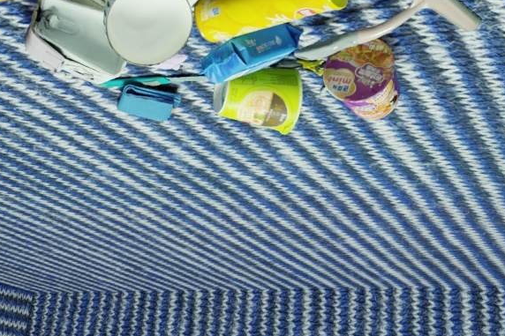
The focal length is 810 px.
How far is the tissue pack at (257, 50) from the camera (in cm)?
121.1
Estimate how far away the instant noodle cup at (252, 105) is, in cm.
131.9
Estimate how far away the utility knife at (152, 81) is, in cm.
143.3
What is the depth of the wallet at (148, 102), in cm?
148.4
